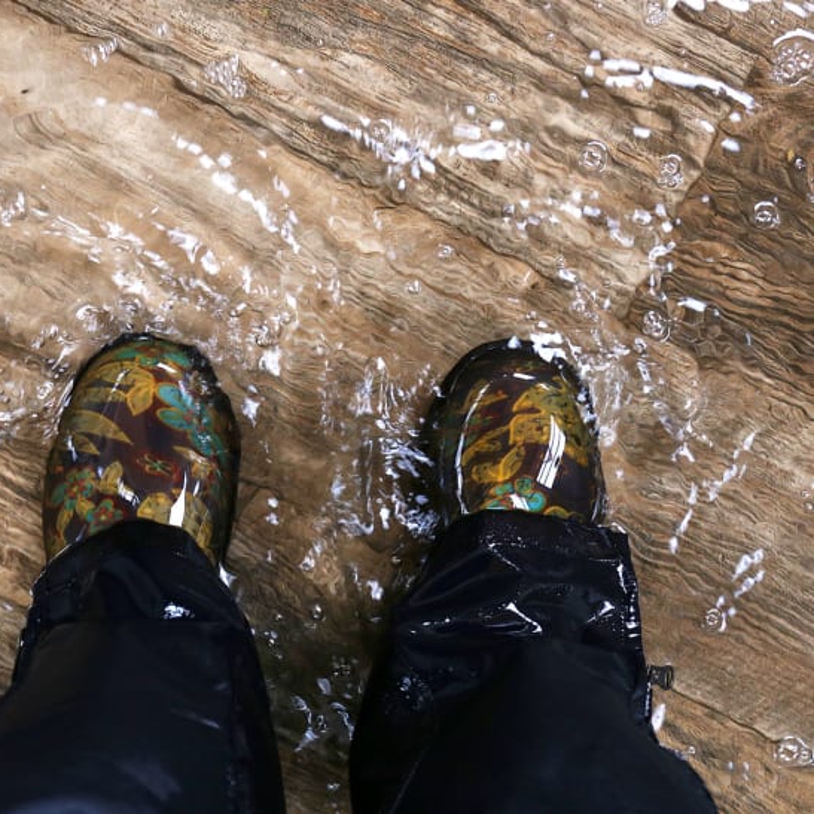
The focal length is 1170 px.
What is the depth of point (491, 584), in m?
0.576
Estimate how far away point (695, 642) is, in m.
0.660
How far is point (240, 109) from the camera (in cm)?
66.1
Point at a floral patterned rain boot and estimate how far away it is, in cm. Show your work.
Pixel: (142, 447)
Opposite edges: (52, 557), (195, 351)
Size in the image = sqrt((195 - 52)^2 + (557 - 351)^2) = 251 px
True size ≈ 13.5 cm
Distance = focal length * true size / size in the image = 1170 * 13.5 / 251 = 62.9 cm
